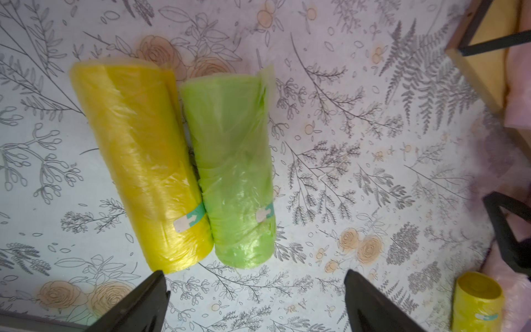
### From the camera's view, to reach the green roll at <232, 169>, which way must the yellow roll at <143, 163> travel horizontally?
right

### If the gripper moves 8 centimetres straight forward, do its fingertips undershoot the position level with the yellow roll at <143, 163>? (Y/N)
N

